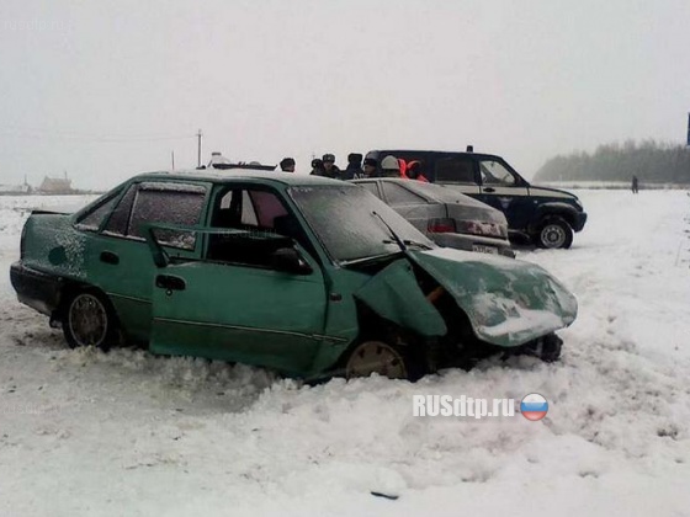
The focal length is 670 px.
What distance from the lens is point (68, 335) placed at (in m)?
5.67

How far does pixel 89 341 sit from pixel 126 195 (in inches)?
50.5

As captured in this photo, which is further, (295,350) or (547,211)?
(547,211)

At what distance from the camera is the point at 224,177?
5221 millimetres

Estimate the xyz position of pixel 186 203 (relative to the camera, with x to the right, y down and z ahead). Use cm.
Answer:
(-125, -43, 525)

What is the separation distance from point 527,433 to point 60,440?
8.82 ft

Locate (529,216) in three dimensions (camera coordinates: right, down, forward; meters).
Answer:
(3.59, -0.83, 13.16)

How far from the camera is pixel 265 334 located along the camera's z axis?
14.9 feet

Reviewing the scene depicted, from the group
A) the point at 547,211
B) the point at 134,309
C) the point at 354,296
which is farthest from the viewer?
the point at 547,211

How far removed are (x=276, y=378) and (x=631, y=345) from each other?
3020 millimetres

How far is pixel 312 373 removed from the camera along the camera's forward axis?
14.8 feet

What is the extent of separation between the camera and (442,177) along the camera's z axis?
12.9m

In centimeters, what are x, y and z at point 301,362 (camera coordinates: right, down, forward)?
(-30, 70, 450)

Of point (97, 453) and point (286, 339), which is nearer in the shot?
point (97, 453)

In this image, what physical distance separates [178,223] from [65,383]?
57.0 inches

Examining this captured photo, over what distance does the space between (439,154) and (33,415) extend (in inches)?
394

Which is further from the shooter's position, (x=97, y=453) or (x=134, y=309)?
(x=134, y=309)

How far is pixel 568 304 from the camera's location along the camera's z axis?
5.05 m

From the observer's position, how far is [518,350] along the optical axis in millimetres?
4841

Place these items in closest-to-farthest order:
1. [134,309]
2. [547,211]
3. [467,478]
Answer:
[467,478], [134,309], [547,211]

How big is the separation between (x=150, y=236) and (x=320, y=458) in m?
2.23

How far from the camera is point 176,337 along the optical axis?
4767mm

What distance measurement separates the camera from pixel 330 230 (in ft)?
15.8
